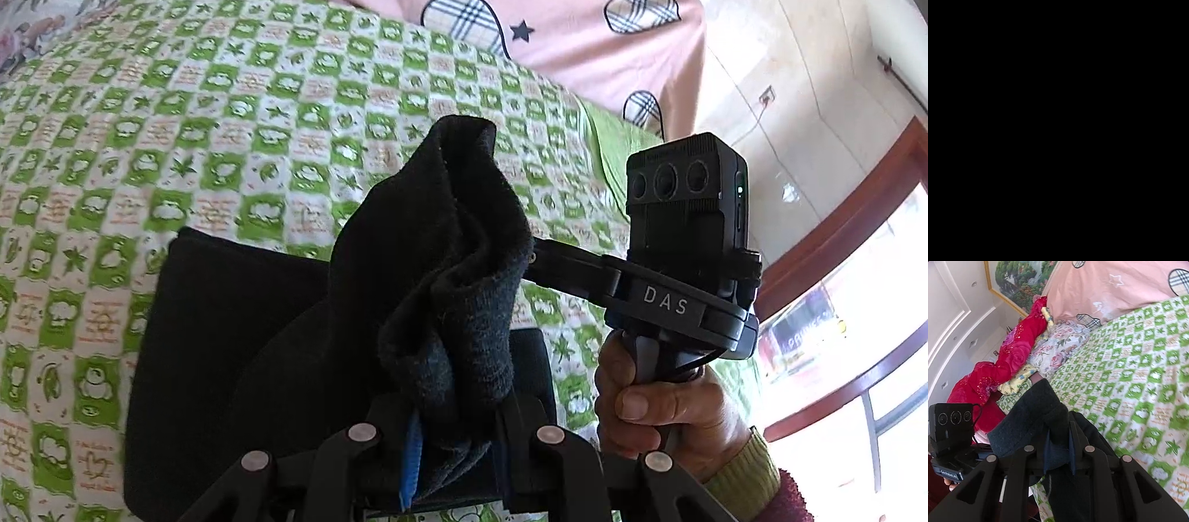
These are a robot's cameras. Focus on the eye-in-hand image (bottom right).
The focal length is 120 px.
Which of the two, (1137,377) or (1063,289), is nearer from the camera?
(1137,377)

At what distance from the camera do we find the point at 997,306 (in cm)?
176.6

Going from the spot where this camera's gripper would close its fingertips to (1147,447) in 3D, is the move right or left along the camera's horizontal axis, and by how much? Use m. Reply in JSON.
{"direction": "right", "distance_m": 0.130}

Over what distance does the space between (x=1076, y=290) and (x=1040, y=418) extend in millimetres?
589

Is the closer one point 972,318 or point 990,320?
point 972,318

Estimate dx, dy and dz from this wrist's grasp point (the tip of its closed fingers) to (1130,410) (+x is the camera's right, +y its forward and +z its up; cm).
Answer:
(13.9, 8.2, 0.1)

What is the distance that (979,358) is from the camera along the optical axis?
2695mm

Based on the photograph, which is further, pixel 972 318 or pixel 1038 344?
pixel 972 318

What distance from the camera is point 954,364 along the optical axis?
6.749ft

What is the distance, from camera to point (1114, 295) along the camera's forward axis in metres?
0.332

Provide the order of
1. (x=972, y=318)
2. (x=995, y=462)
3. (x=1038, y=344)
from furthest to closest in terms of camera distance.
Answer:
(x=972, y=318), (x=1038, y=344), (x=995, y=462)

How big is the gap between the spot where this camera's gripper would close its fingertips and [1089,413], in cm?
19.2

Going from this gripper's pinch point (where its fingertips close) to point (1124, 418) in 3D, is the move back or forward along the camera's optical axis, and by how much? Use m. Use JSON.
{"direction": "forward", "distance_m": 0.083}

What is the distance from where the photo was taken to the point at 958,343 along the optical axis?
1.719m

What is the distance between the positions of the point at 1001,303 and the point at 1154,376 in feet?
7.790

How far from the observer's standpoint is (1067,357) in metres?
0.701

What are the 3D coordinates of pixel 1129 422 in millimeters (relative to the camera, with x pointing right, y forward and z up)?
(131, 195, -57)

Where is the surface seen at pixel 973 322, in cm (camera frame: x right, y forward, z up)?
(-162.6, 167.6, 134.3)

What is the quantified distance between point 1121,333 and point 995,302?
7.887ft

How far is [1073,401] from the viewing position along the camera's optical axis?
1.311 ft

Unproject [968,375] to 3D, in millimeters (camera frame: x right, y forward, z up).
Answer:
(-742, 817, 133)

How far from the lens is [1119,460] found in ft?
0.224

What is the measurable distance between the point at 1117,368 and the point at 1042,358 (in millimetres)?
521

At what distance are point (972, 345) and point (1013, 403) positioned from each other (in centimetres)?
247.9

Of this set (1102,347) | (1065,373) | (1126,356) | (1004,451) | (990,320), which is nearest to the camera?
(1004,451)

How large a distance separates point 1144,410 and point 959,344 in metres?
2.787

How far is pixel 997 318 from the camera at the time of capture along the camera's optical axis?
7.335 ft
